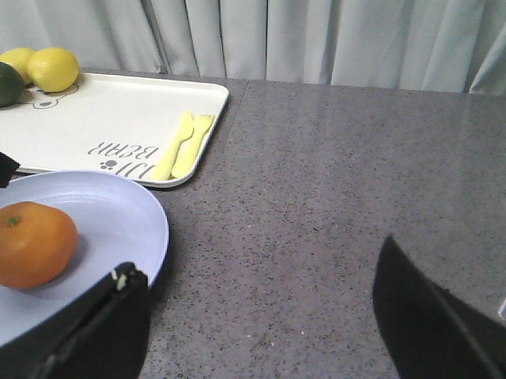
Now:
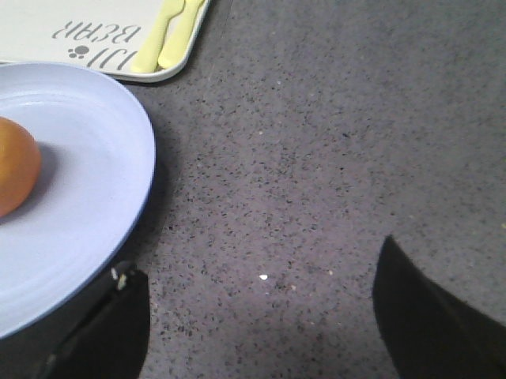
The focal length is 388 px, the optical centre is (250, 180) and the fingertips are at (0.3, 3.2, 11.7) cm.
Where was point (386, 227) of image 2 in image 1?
[346, 298]
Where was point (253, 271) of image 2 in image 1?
[240, 331]
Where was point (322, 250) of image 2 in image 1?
[295, 316]
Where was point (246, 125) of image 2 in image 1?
[238, 220]
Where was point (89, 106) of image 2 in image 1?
[116, 204]
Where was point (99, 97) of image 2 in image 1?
[124, 196]
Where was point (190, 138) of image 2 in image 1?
[193, 229]
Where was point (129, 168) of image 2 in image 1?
[145, 251]
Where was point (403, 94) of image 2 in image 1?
[359, 200]
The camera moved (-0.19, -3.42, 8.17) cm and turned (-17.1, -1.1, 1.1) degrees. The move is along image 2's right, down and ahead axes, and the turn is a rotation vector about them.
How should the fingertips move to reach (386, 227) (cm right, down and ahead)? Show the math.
In image 1: (346, 298)
Lens distortion: small
Without the rotation = (346, 298) rotated by (17.1, 1.1, -1.1) degrees = (351, 177)
Shift in y = 177 - 227 = -50 px
Pixels from centre = 177 - 180 = -3 px
Depth = (focal length · move down - pixels from centre · move ahead) / shift = (388 · (-3.42) - (-3) · 8.17) / (-50) = (-1326.96 - (-24.51)) / (-50) = -1302.45 / (-50) = 26.0 cm
Right of the camera = (x - centre x) · depth / focal length = (386 - 250) · 26.0 / 388 = 9.1 cm
Down from the camera = (y - centre y) · depth / focal length = (227 - 180) · 26.0 / 388 = 3.1 cm
From the fingertips = (right, down, depth) - fingertips = (9.1, 3.1, 26.0) - (0.3, 3.2, 11.7) = (8.8, -0.1, 14.3) cm
Would closing now pinch that exact spot? no
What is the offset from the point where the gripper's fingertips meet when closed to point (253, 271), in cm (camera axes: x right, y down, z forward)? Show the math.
In image 1: (240, 331)
Lens distortion: small
Without the rotation = (240, 331) rotated by (17.1, 1.1, -1.1) degrees = (250, 208)
Shift in y = 208 - 271 = -63 px
Pixels from centre = 208 - 180 = 28 px
Depth = (focal length · move down - pixels from centre · move ahead) / shift = (388 · (-3.42) - 28 · 8.17) / (-63) = (-1326.96 - 228.76) / (-63) = -1555.72 / (-63) = 24.7 cm
Right of the camera = (x - centre x) · depth / focal length = (253 - 250) · 24.7 / 388 = 0.2 cm
Down from the camera = (y - centre y) · depth / focal length = (271 - 180) · 24.7 / 388 = 5.8 cm
From the fingertips = (right, down, depth) - fingertips = (0.2, 5.8, 24.7) - (0.3, 3.2, 11.7) = (-0.1, 2.6, 13.0) cm
Would closing now pinch that exact spot? no
